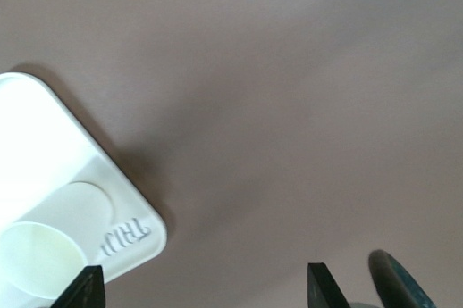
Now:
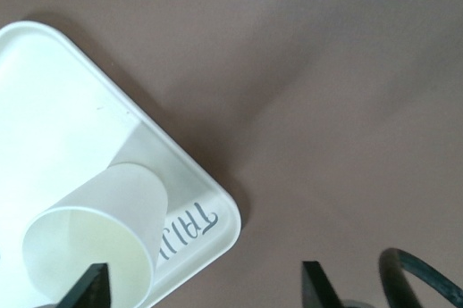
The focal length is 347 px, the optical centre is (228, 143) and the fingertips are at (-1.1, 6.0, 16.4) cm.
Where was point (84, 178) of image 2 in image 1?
[48, 188]
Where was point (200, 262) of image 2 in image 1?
[132, 262]
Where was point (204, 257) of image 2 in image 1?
[135, 259]
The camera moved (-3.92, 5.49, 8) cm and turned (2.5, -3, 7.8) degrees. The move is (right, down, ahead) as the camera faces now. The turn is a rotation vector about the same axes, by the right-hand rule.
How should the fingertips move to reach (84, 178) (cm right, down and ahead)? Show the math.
Same point in image 1: (48, 188)
Lens distortion: small
Corrected for the turn = (48, 188) rotated by (-2.5, 3, -7.8) degrees = (78, 225)
Parallax in y = 225 - 178 = 47 px
Pixels from centre = 225 - 143 = 82 px
Depth = (focal length × move down - pixels from centre × move ahead) / parallax = (347 × 5.49 - 82 × 8) / 47 = (1905.03 - 656) / 47 = 1249.03 / 47 = 26.6 cm
Right of the camera = (x - centre x) × depth / focal length = (84 - 228) × 26.6 / 347 = -11.0 cm
Down from the camera = (y - centre y) × depth / focal length = (178 - 143) × 26.6 / 347 = 2.7 cm
From the fingertips = (right, down, depth) - fingertips = (-11.0, 2.7, 26.6) - (-1.1, 6.0, 16.4) = (-9.9, -3.3, 10.2) cm
Would the fingertips close on that exact spot? no
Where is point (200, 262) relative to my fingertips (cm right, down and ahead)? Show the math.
Same point in image 1: (132, 262)
Lens distortion: small
Corrected for the turn = (132, 262) rotated by (-2.5, 3, -7.8) degrees = (168, 288)
Parallax in x = 168 - 200 = -32 px
Pixels from centre = 168 - 228 = -60 px
Depth = (focal length × move right - pixels from centre × move ahead) / parallax = (347 × (-3.92) - (-60) × 8) / (-32) = (-1360.24 - (-480)) / (-32) = -880.24 / (-32) = 27.5 cm
Right of the camera = (x - centre x) × depth / focal length = (200 - 228) × 27.5 / 347 = -2.2 cm
Down from the camera = (y - centre y) × depth / focal length = (262 - 143) × 27.5 / 347 = 9.4 cm
From the fingertips = (right, down, depth) - fingertips = (-2.2, 9.4, 27.5) - (-1.1, 6.0, 16.4) = (-1.1, 3.4, 11.1) cm
Would the fingertips close on that exact spot? no
